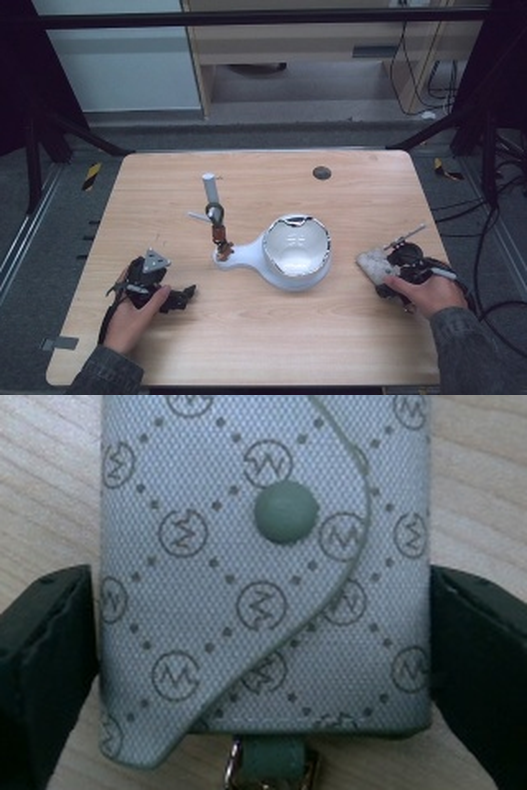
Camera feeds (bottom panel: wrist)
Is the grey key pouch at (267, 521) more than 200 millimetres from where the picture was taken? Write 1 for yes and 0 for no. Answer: 0
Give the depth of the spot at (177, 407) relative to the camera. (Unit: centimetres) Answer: I'd estimate 7.6 centimetres.
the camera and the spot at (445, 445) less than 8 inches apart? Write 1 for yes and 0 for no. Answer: 1
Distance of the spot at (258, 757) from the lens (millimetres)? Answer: It's 99 millimetres away.
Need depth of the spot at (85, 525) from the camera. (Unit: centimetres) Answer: The spot at (85, 525) sits about 10.5 centimetres away.
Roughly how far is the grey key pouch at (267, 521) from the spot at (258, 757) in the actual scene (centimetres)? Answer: The distance is about 4.9 centimetres.
